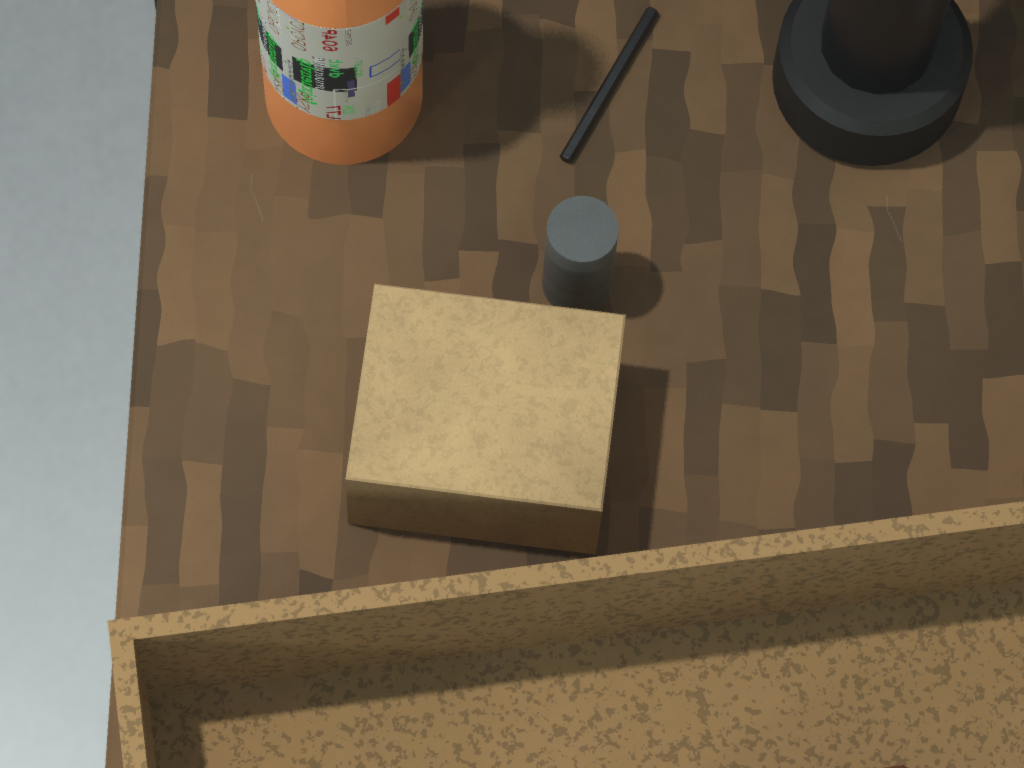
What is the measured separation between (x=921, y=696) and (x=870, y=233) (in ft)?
0.595

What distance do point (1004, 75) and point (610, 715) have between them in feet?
0.977

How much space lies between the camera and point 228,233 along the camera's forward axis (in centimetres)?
132.0

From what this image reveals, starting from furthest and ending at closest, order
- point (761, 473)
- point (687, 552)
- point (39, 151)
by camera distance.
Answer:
point (39, 151) > point (761, 473) > point (687, 552)

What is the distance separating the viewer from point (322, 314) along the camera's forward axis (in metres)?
1.309

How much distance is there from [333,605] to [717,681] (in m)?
0.154

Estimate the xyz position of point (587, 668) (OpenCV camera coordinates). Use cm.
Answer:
(2.7, 10.2, 126.0)

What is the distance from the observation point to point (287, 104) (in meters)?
1.298

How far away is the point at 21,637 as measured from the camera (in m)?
2.153

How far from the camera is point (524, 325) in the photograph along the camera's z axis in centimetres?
125.5

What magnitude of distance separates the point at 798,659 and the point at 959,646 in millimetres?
58

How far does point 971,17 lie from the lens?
53.50 inches

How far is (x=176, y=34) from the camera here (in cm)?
134.8

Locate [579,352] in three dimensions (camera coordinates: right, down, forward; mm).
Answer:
(24, -11, 1252)

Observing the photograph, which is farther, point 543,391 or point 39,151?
point 39,151

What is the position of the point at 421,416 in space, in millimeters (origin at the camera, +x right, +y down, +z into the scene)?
(-32, 11, 1242)

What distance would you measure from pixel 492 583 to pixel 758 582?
98 mm

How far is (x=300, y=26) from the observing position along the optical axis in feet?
4.027

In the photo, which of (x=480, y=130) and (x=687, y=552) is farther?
(x=480, y=130)

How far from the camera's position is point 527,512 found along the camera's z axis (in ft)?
4.078

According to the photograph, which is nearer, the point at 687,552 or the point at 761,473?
the point at 687,552

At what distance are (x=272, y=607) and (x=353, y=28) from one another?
8.01 inches

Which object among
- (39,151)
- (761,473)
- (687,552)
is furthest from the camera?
(39,151)
